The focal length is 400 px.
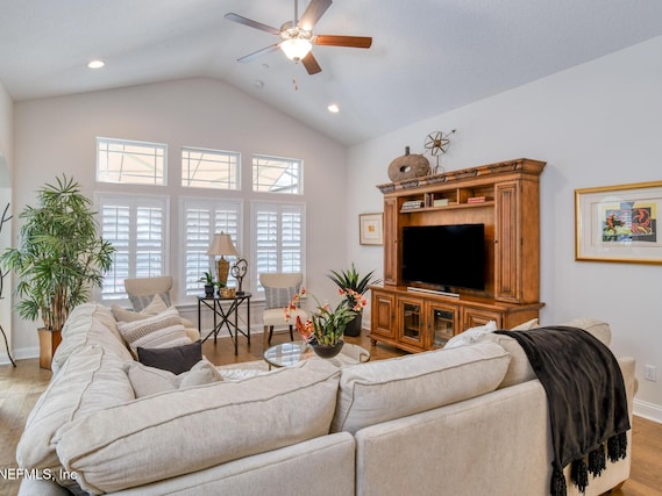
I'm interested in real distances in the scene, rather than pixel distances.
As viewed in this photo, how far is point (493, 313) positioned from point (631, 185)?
1513 mm

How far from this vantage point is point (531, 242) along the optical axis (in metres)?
3.88

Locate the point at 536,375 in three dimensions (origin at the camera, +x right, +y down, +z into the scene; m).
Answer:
(0.90, 0.56, 1.76)

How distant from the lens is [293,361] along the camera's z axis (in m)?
3.11

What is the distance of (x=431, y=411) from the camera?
1422 millimetres

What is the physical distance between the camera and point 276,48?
3.17 m

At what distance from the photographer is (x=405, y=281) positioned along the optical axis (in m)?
5.19

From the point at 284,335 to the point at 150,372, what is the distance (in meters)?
4.22

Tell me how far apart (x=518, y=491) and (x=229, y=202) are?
16.0 feet

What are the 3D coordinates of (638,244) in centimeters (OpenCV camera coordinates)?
(246, -3, 324)

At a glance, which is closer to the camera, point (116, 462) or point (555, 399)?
point (116, 462)

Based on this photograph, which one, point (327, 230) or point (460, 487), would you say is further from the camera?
point (327, 230)

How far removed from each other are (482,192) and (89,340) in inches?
155

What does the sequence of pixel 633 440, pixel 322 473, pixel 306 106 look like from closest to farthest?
pixel 322 473, pixel 633 440, pixel 306 106

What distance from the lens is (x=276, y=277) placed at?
5.55 meters

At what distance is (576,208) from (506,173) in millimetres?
675

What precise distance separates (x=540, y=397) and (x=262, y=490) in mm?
1233

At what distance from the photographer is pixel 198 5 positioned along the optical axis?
11.5 feet

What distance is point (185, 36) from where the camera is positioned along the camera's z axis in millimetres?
4053

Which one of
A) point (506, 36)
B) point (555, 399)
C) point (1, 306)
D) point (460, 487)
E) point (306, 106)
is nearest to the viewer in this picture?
point (460, 487)

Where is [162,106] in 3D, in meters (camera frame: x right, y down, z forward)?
(-2.23, -1.88, 5.21)

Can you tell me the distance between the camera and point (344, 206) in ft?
21.6

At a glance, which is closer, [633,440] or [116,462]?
[116,462]
